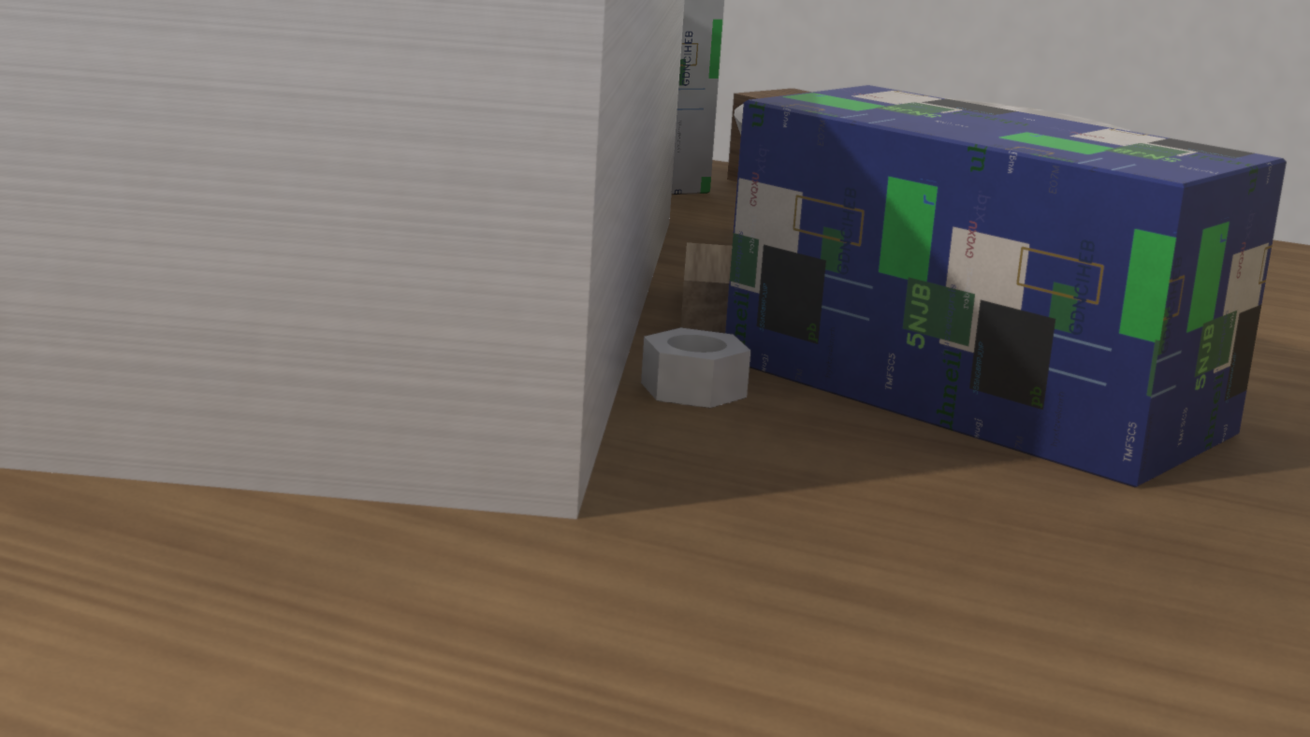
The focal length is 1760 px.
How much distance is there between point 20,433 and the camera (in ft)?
1.29

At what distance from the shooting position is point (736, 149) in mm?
756

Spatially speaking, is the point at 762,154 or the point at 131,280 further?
the point at 762,154

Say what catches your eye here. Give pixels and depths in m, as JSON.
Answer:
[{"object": "block", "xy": [705, 287], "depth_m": 0.533}]

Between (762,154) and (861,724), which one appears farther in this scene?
(762,154)

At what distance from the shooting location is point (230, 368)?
385 mm

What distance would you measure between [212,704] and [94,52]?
14.6cm

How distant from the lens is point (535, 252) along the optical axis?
37.2 cm

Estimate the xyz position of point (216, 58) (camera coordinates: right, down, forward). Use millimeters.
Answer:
(-91, -64, 365)

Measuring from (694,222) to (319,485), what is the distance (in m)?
0.31

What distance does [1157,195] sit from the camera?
1.352 feet

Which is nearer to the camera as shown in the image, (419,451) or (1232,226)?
(419,451)

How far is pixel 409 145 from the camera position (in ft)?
1.21

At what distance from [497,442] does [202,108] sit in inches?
3.72

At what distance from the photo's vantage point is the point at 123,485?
391 millimetres

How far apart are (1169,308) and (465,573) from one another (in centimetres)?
18.0

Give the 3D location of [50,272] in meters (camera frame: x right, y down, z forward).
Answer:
(-0.131, -0.021, 0.382)

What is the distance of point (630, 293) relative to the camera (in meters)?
0.50
